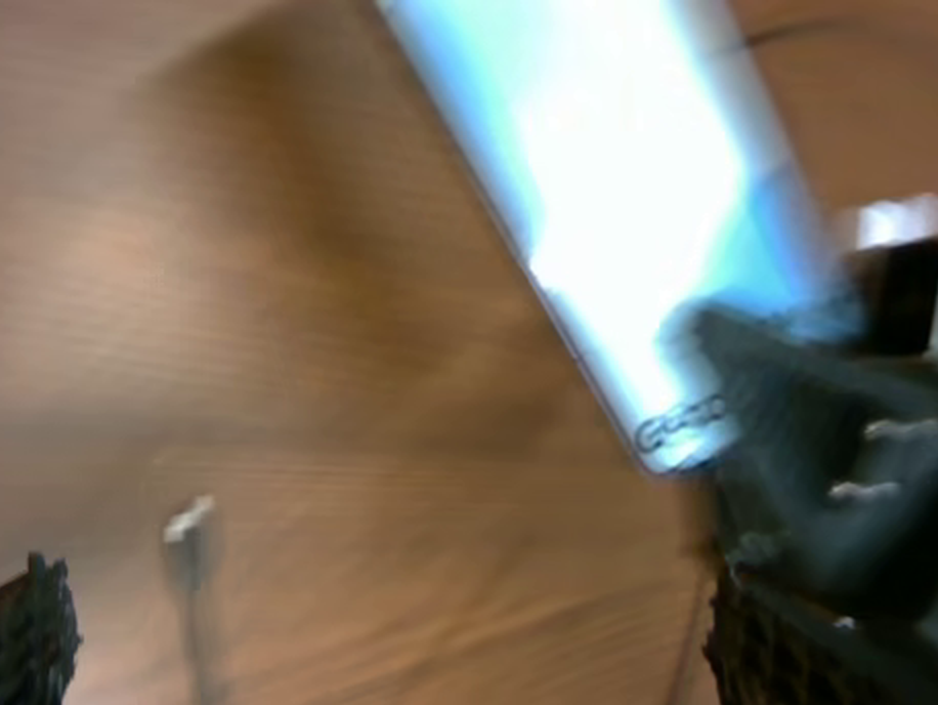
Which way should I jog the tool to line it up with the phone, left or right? Should be right.
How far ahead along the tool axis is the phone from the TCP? 11 cm.
